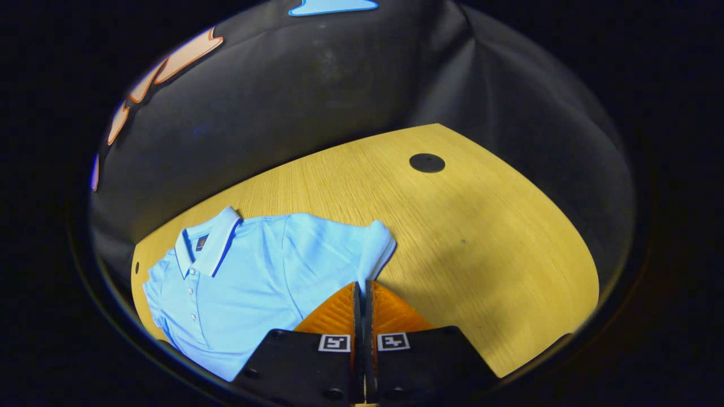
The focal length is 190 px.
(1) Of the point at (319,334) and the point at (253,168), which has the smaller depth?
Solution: It's the point at (319,334).
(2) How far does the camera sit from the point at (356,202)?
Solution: That's 8.2 in.
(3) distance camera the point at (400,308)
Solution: I'd say 3.8 in.
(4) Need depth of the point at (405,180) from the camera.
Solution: Roughly 8.8 in from the viewpoint.
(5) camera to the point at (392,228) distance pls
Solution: Maybe 7.0 in.
